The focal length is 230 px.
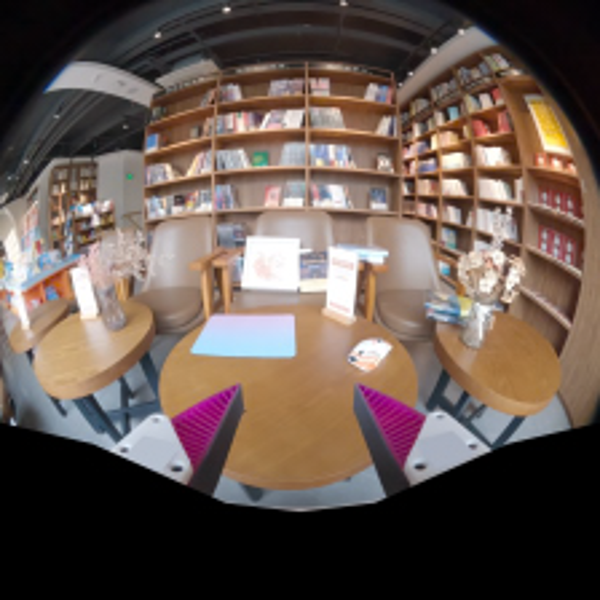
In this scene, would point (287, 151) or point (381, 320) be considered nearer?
point (381, 320)

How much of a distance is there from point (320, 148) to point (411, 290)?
1429 mm

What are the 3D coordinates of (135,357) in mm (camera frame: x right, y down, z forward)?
(-451, 160, 508)

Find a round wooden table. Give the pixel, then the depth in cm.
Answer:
(295, 403), 40.4 cm

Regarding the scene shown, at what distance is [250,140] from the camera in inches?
72.58

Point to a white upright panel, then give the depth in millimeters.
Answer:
[271, 263], 1202 millimeters

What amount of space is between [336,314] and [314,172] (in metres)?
1.829

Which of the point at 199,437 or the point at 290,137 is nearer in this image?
the point at 199,437

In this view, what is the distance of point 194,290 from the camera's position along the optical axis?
1188 millimetres

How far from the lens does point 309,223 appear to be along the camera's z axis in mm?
1248

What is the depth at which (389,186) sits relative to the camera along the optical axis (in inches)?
81.85

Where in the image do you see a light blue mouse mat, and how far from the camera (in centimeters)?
(247, 336), 60.4 centimeters

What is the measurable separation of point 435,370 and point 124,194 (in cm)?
709.8

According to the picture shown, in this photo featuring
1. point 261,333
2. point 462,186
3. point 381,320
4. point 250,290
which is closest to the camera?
point 261,333

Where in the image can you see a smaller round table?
(81,354)

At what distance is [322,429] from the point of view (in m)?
0.347

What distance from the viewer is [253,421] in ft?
1.177

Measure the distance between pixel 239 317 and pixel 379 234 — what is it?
91.2 centimetres

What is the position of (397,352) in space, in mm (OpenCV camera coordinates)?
(246, 134, 545)

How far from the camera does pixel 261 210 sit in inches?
80.79

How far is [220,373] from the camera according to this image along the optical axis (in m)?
0.468
